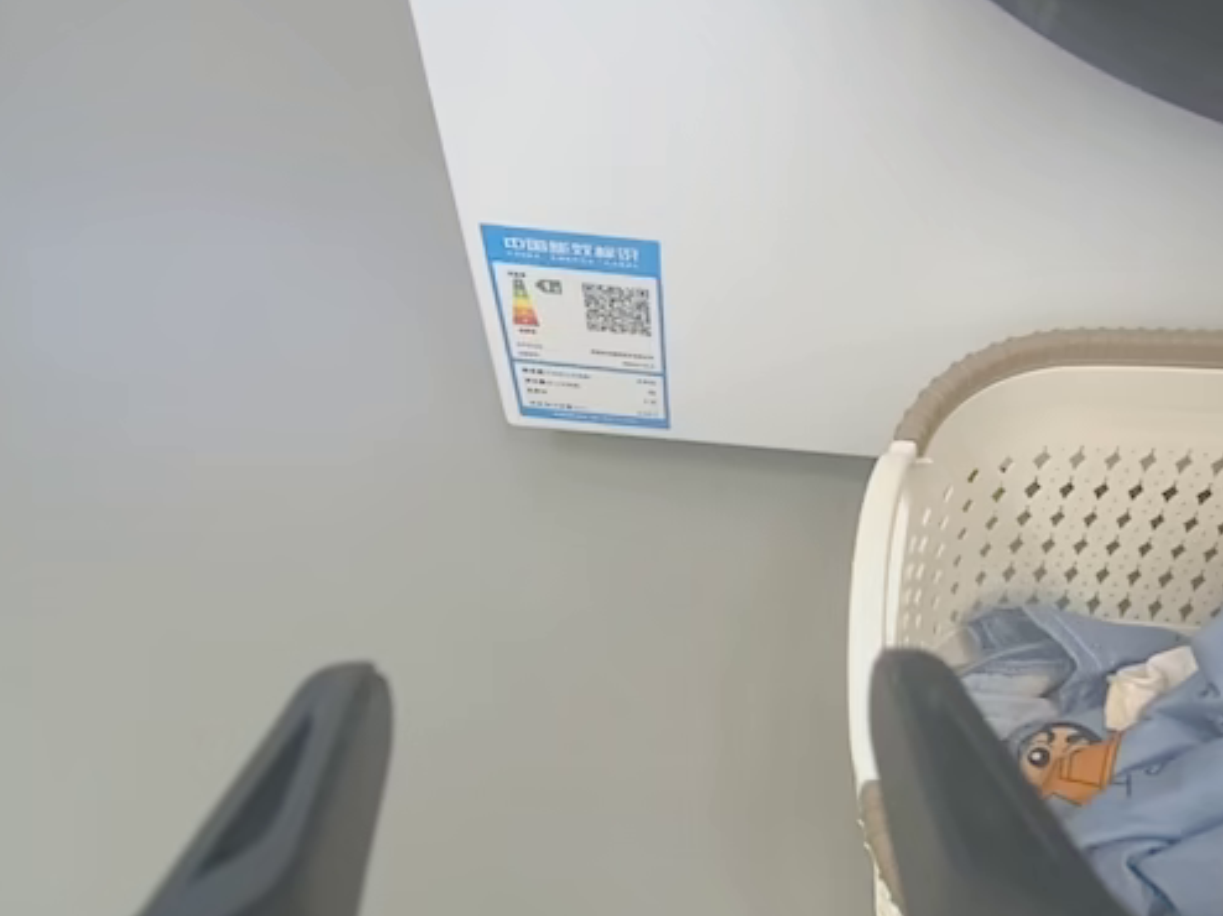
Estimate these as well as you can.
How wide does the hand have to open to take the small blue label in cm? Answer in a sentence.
The width across the small blue label works out to 6.4 cm.
